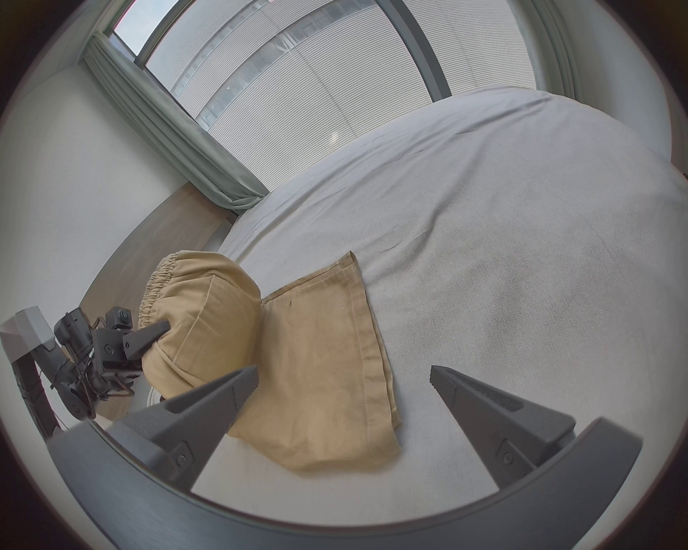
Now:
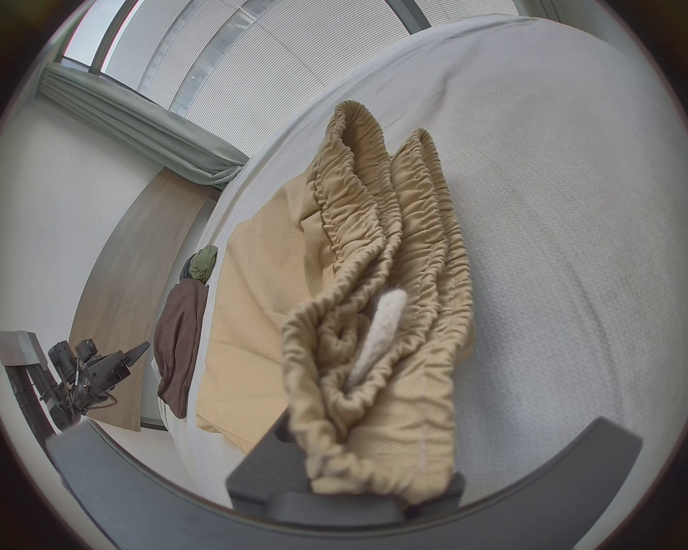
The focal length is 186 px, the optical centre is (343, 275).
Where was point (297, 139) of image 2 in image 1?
[317, 210]
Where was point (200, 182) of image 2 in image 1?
[220, 204]
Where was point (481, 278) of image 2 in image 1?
[401, 383]
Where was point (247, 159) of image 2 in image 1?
[267, 193]
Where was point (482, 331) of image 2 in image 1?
[395, 406]
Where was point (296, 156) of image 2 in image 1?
[316, 234]
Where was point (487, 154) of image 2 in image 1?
[431, 310]
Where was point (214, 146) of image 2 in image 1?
[239, 175]
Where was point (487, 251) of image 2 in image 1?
[408, 371]
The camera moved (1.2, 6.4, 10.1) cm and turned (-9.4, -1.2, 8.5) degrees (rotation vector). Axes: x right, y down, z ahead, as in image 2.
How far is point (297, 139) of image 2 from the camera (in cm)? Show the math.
In image 1: (317, 210)
Lens distortion: too large to triangulate
Depth ≈ 35.7 cm
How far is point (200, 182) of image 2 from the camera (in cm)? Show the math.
In image 1: (220, 204)
Lens distortion: too large to triangulate
Depth ≈ 95.0 cm
